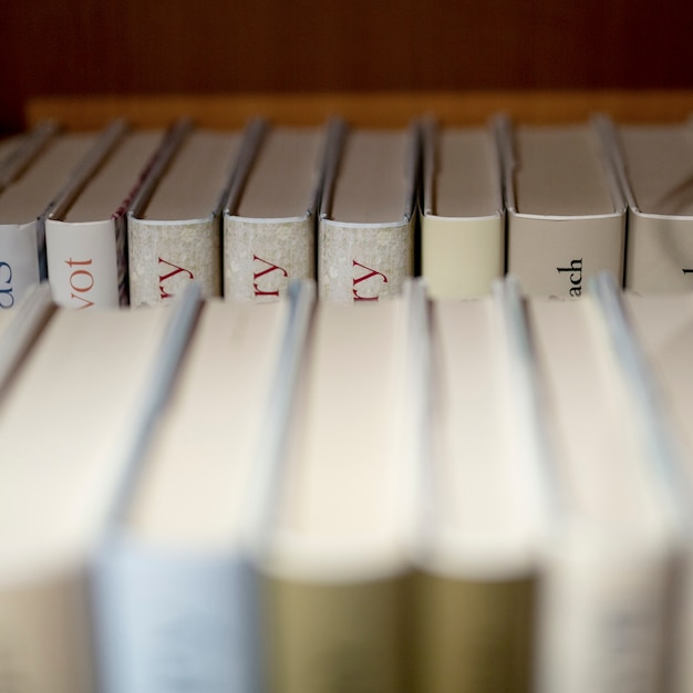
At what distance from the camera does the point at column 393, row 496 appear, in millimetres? It's 487 millimetres away.
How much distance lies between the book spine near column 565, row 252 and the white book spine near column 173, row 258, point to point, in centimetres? About 14.7 centimetres apart.
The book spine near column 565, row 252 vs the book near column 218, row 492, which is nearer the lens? The book.
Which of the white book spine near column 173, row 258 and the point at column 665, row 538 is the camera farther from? Looks like the white book spine near column 173, row 258.
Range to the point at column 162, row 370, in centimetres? The point at column 162, row 370 sits about 53.2 centimetres away.
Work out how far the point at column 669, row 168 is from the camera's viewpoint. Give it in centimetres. Roughly 69.8 centimetres from the viewpoint.
